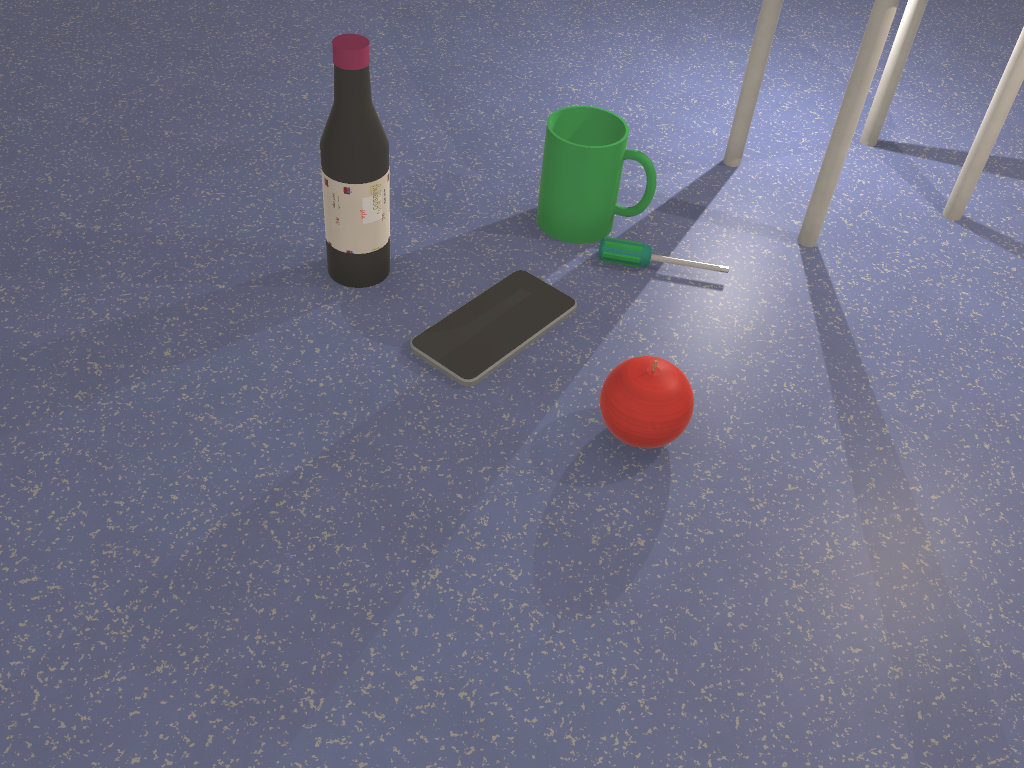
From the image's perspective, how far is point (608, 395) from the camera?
2.682 feet

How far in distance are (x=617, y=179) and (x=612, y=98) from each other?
303 mm

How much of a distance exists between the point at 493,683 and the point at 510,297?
1.309 ft

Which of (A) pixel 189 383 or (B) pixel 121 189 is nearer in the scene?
(A) pixel 189 383

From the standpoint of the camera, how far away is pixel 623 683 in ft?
2.26

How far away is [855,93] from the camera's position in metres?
0.95

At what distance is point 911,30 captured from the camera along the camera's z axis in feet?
3.73

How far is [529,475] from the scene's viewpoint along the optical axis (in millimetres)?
816

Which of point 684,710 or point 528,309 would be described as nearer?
point 684,710

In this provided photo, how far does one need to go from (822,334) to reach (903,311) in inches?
3.94

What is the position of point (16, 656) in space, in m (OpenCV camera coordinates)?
(-0.324, 0.178, 0.669)

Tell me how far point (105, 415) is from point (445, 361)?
282 millimetres

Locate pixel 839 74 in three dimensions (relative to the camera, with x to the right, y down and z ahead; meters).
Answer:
(0.439, -0.415, 1.373)

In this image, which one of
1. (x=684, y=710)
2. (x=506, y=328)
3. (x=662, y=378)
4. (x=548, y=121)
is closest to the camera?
(x=684, y=710)

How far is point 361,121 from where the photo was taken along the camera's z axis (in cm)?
86.4

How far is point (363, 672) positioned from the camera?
67.9cm

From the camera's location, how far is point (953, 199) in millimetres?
1120
